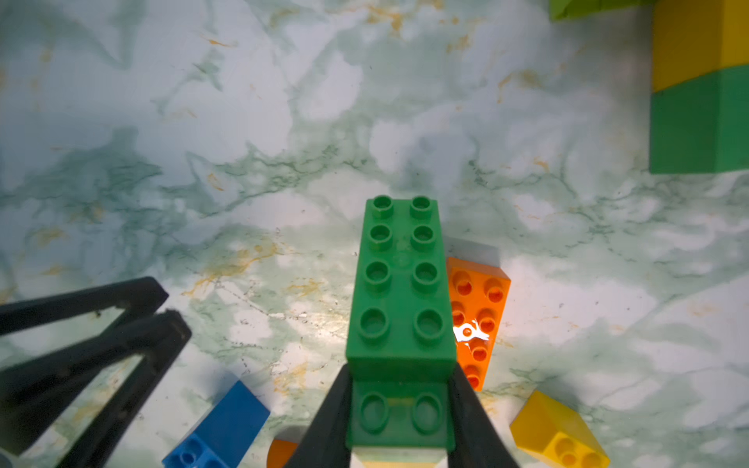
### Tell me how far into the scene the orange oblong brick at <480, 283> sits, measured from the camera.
Maybe 0.138 meters.

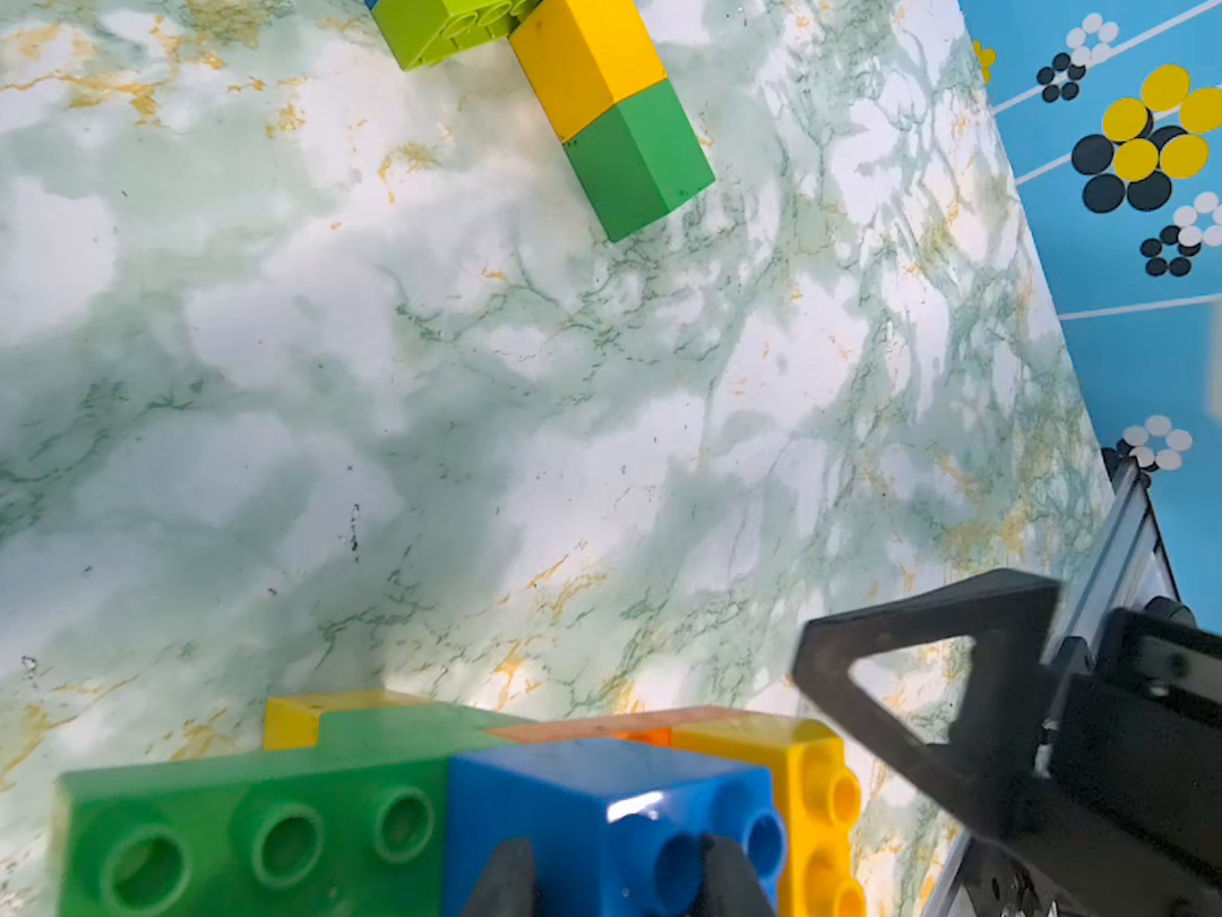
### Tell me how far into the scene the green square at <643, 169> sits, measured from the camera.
Maybe 0.261 meters.

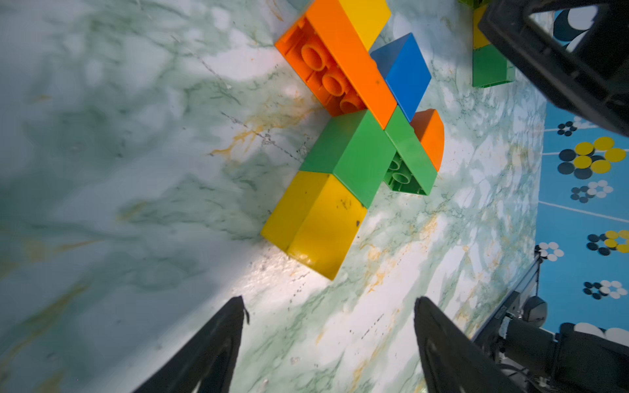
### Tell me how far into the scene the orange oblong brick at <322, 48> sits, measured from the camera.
Maybe 0.104 meters.

